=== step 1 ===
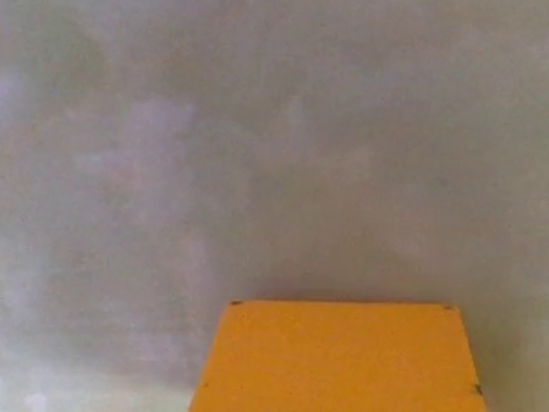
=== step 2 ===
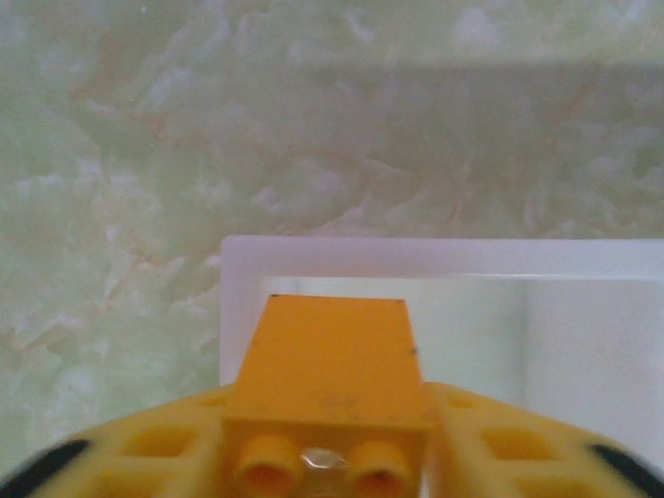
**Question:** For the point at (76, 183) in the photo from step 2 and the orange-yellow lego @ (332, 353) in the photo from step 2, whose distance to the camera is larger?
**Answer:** The point at (76, 183) in the photo from step 2

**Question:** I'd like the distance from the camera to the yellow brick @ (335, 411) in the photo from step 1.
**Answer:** 0.074 meters

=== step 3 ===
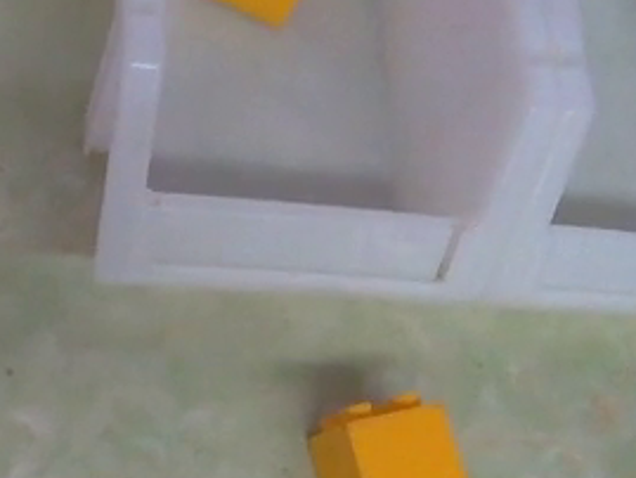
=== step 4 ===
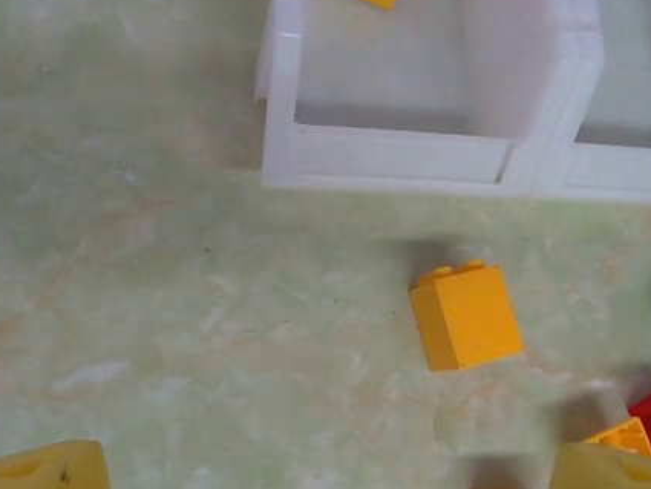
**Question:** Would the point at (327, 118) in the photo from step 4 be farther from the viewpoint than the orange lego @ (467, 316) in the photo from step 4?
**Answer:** Yes

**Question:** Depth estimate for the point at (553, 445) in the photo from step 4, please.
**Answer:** 0.279 meters

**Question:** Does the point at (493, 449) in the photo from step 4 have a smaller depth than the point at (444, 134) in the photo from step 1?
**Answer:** No

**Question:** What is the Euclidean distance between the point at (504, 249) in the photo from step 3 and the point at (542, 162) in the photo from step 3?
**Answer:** 0.029 meters

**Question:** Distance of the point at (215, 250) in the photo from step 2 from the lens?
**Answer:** 0.182 meters

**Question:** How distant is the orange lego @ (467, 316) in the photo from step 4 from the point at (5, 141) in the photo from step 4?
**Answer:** 0.212 meters

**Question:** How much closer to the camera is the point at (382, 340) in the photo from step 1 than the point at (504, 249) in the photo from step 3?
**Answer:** 0.203 meters

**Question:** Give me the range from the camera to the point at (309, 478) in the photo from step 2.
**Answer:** 0.069 meters

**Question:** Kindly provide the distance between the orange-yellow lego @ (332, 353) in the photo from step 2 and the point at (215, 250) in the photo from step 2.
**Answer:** 0.116 meters

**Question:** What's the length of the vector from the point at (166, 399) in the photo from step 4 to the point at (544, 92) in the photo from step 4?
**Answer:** 0.199 meters

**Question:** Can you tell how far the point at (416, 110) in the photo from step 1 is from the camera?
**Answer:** 0.085 meters

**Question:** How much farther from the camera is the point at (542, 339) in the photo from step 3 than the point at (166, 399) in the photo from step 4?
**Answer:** 0.090 meters

